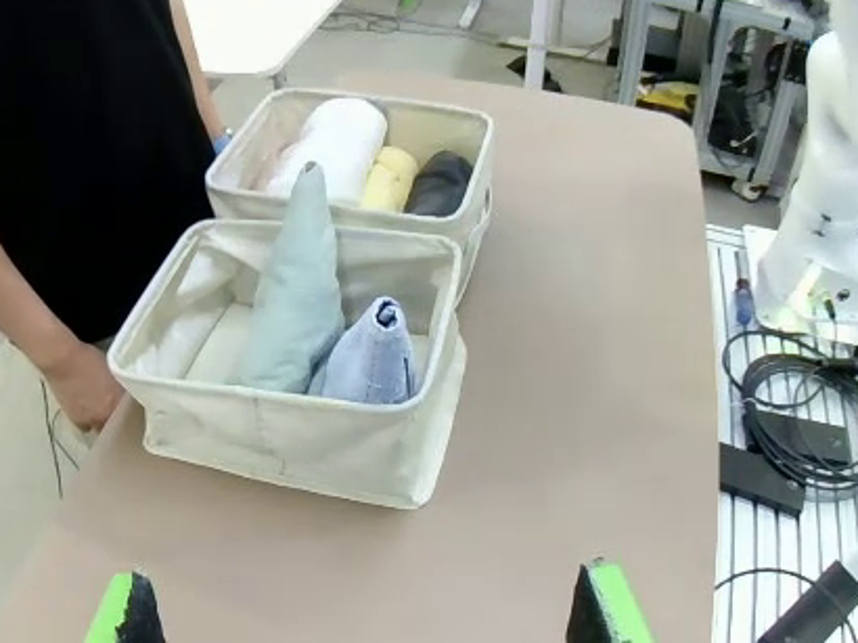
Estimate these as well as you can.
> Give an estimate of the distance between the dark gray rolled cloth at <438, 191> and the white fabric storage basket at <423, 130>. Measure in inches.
4
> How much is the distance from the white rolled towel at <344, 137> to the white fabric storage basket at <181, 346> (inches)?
12
